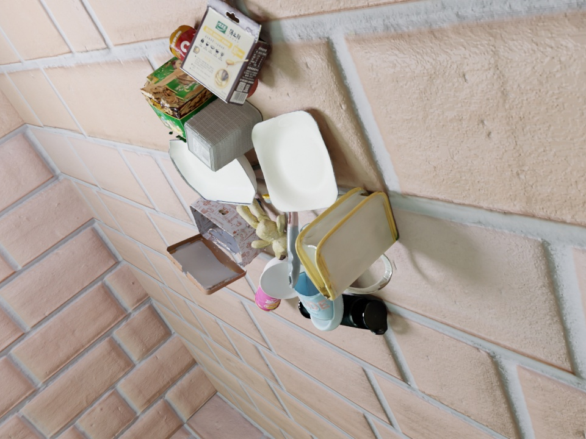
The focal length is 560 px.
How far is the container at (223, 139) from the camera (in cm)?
101.0
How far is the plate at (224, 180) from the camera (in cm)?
116.8
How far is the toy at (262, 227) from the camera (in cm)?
121.0
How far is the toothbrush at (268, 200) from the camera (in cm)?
96.7
